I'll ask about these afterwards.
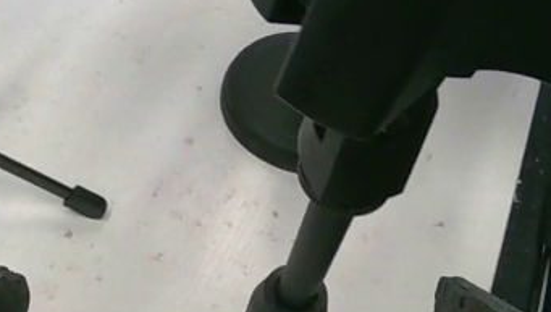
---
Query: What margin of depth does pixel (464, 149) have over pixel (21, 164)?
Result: by 6.2 centimeters
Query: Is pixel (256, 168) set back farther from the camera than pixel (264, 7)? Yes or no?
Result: yes
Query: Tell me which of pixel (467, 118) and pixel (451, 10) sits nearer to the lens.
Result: Pixel (451, 10) is the nearer one.
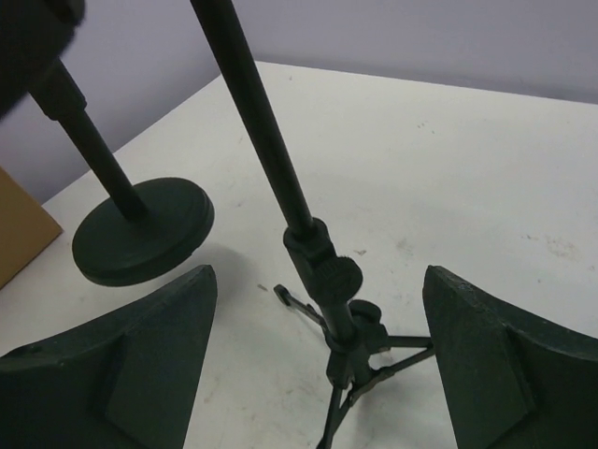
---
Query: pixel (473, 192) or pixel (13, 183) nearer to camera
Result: It looks like pixel (473, 192) is nearer.
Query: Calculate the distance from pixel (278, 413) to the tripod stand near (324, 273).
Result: Best guess: 16.8 centimeters.
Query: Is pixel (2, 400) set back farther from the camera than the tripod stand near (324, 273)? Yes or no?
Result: no
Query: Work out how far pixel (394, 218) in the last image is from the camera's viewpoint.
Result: 37.5 centimeters or so.
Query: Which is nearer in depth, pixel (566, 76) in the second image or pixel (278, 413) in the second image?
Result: Pretty sure it's pixel (278, 413) in the second image.
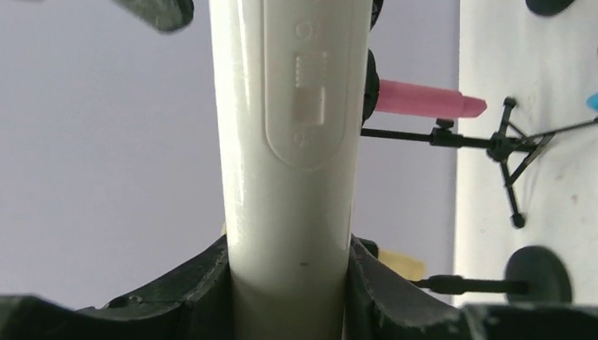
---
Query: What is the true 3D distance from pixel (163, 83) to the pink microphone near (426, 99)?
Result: Around 46.9 centimeters.
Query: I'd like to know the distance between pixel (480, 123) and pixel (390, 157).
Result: ~16.8 centimeters
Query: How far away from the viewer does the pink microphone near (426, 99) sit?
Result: It's roughly 39.6 centimeters from the lens.
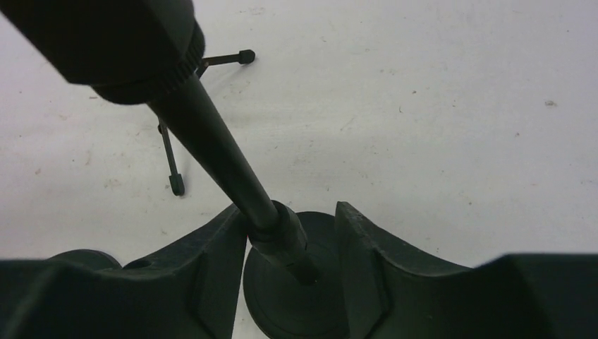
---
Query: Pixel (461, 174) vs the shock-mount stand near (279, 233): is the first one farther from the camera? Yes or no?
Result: yes
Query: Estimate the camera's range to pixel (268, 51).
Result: Approximately 38.8 centimeters.
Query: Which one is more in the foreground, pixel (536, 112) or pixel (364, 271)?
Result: Pixel (364, 271) is in front.
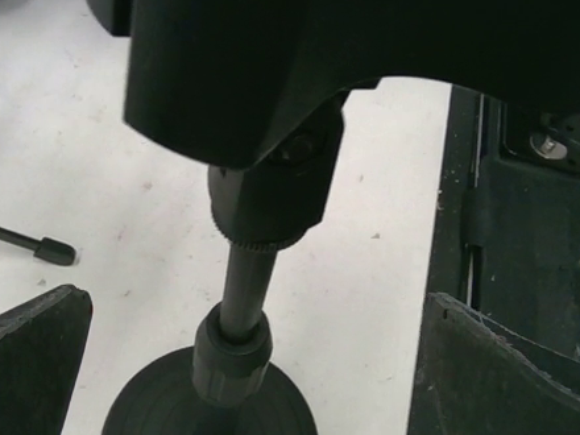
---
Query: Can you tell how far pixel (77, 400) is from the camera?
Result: Estimated at 28.9 centimeters.
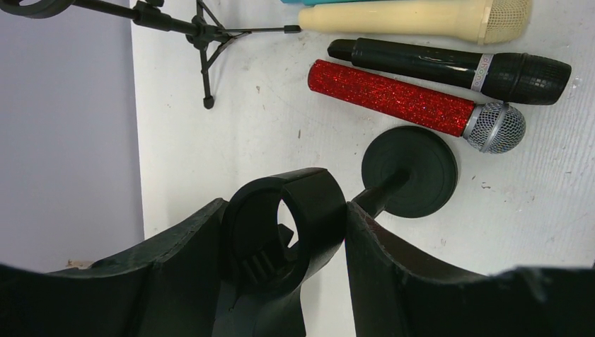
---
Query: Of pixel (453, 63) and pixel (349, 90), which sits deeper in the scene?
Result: Pixel (349, 90) is farther.
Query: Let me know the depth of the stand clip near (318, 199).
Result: 13.0 centimeters from the camera.
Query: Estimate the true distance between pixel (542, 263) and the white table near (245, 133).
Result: I'd say 41.0 centimeters.
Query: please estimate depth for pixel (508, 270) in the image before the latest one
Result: Its depth is about 38.5 centimeters.
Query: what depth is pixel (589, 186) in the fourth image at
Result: The depth is 26.1 centimeters.
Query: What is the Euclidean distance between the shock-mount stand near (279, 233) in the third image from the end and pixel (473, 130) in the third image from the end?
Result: Roughly 25.4 centimeters.
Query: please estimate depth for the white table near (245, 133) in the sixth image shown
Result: It's 47.8 centimeters away.
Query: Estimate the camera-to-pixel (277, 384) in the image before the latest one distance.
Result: Looks like 30.6 centimeters.
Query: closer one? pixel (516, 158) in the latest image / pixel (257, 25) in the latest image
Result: pixel (516, 158) in the latest image
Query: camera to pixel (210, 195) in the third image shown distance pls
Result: It's roughly 66.1 centimeters from the lens.
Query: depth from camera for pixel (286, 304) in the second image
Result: 34.1 centimeters, roughly.
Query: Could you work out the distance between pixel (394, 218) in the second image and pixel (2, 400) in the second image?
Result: ~34.7 centimeters
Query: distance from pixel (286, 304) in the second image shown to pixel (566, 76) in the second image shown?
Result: I'd say 38.3 centimeters.
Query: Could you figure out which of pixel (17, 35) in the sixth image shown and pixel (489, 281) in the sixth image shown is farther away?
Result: I think pixel (17, 35) in the sixth image shown.
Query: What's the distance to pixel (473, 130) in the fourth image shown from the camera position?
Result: That's 30.0 centimeters.
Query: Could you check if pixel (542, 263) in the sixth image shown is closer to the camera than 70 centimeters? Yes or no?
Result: yes
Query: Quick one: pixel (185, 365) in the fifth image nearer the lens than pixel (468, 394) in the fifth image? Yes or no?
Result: no
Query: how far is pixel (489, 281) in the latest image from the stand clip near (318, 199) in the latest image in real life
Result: Best guess: 9.3 centimeters.
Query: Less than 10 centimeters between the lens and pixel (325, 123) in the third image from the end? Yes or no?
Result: no
